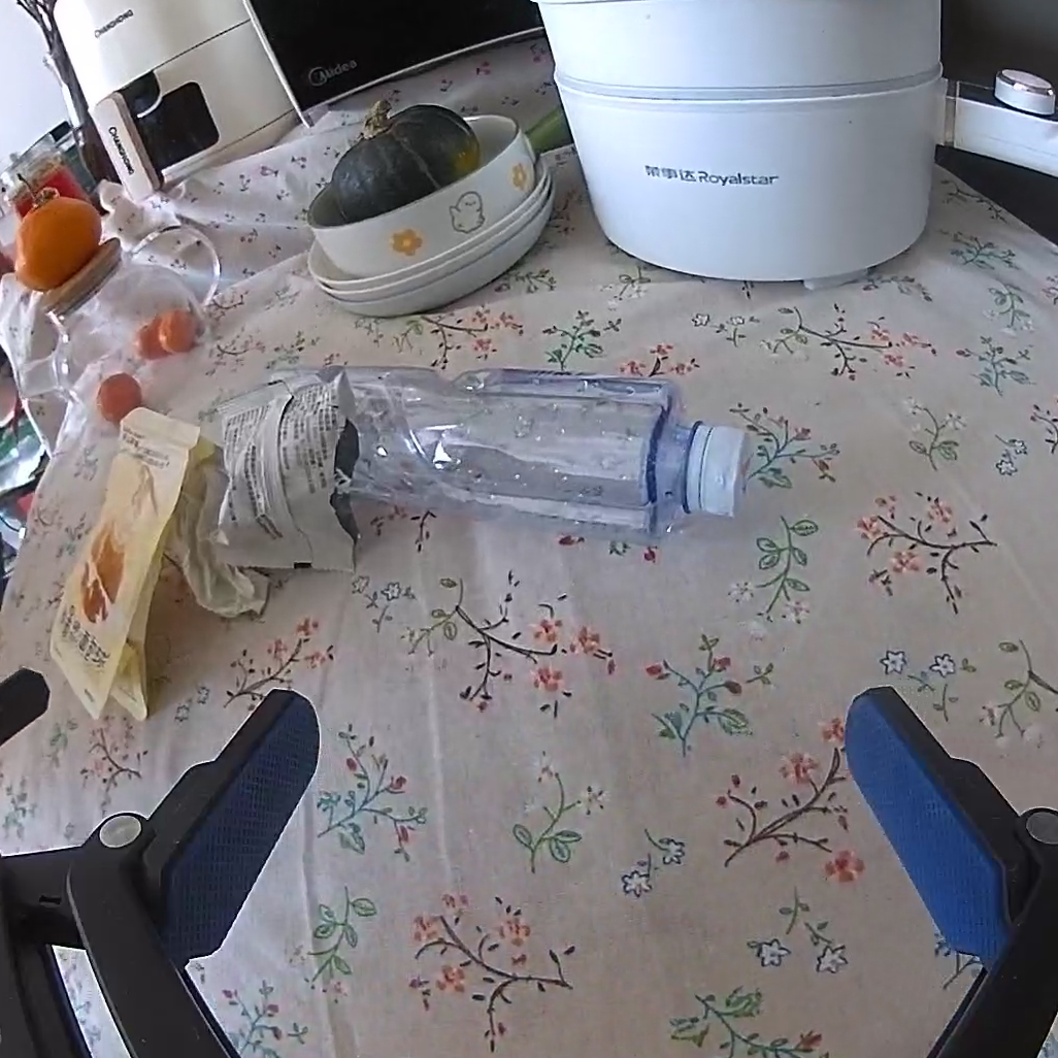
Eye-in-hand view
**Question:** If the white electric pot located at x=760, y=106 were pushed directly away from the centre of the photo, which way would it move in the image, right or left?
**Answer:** right

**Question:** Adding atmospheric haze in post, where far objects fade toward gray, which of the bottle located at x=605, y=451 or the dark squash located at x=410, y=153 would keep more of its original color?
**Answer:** the bottle

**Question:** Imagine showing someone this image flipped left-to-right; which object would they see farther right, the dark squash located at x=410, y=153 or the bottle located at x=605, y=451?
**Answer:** the dark squash

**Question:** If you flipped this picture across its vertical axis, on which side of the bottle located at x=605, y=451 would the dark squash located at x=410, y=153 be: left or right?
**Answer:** right

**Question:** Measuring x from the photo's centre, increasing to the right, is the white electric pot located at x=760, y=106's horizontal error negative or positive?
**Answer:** positive

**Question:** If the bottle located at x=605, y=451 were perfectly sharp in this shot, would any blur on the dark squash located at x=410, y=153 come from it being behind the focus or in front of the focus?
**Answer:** behind the focus

